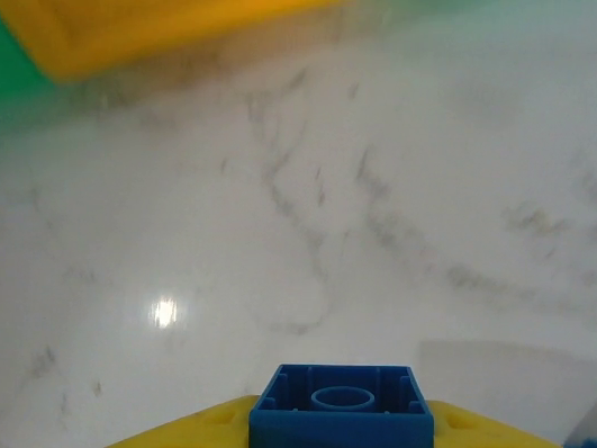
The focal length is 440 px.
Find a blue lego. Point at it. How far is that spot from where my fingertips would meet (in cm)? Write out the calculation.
Where the fingertips would meet: at (341, 424), depth ≈ 9.3 cm
Blue lego: at (342, 440), depth ≈ 7.5 cm
Forward = object depth - fingertip depth = 7.5 - 9.3 = -1.8 cm
Right of the fingertips ≈ 0.0 cm
Down from the fingertips ≈ -0.4 cm
Straight-line distance = sqrt(forward^2 + right^2 + down^2) = sqrt((-1.8)^2 + 0.0^2 + (-0.4)^2) = 1.8 cm
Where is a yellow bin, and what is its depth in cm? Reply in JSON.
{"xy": [80, 27], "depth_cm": 14.8}
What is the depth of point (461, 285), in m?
0.160
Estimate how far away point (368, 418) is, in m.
0.075
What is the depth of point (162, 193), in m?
0.180
